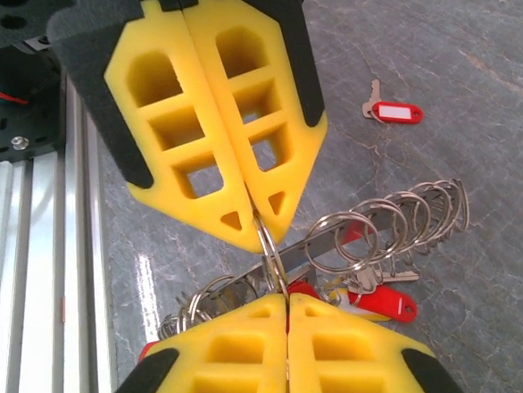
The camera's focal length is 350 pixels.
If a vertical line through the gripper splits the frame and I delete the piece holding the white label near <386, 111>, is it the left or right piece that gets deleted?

right

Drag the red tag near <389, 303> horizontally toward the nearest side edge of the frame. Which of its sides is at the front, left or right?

right

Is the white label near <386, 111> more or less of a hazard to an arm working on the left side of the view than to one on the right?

less

